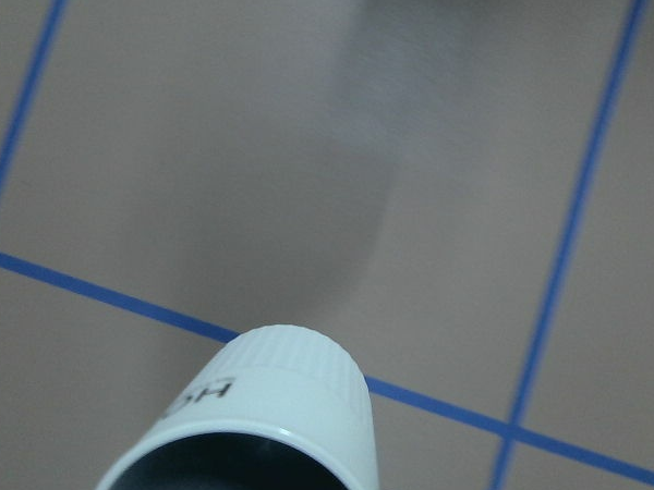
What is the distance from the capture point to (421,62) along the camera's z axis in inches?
14.53

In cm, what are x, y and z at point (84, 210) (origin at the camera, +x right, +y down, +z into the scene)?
(-17.3, -2.4, 36.1)

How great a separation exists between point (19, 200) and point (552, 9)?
0.412 metres

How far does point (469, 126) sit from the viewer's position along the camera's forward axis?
368 millimetres

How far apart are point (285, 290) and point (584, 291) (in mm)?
218

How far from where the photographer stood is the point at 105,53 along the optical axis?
0.366m

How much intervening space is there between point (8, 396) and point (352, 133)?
1.010 feet

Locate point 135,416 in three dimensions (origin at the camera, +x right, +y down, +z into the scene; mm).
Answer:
(-135, 121, 357)

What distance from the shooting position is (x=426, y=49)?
0.369 metres

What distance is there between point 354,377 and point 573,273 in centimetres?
25.7

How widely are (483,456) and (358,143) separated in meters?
0.244

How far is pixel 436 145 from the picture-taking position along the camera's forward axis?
36.7 cm

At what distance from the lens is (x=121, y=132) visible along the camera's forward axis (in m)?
0.364

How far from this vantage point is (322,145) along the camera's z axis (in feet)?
1.200

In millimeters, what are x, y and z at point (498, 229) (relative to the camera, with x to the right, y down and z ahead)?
(125, -12, 366)

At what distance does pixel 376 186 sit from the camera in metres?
0.365

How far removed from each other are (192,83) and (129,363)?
0.205 m

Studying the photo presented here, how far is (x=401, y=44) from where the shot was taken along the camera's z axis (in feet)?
1.211
